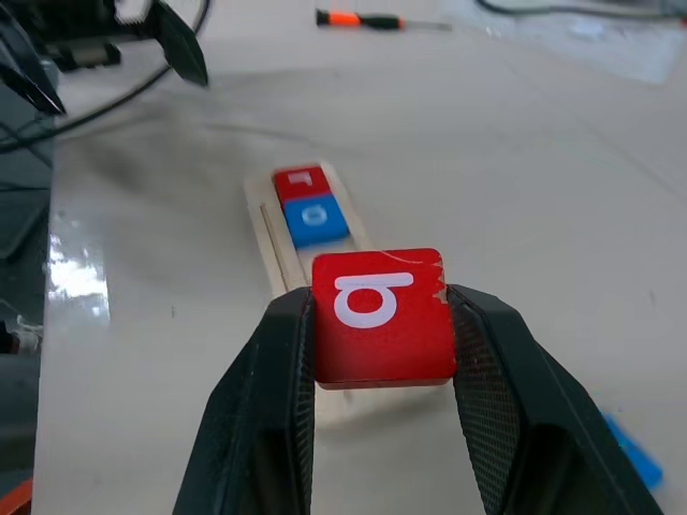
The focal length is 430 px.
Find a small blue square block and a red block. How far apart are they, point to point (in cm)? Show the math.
Small blue square block: pixel (316, 220), depth ≈ 24.6 cm
Red block: pixel (382, 313), depth ≈ 9.2 cm
Gap in the image plane ≈ 4.0 cm
Depth gap = 24.6 - 9.2 = 15.4 cm
Total distance = √(gap in the image plane² + depth gap²) = √(4.0² + 15.4²) = 15.9 cm
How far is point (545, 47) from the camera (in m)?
0.443
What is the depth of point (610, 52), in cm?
44.1
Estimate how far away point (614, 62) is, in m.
0.423
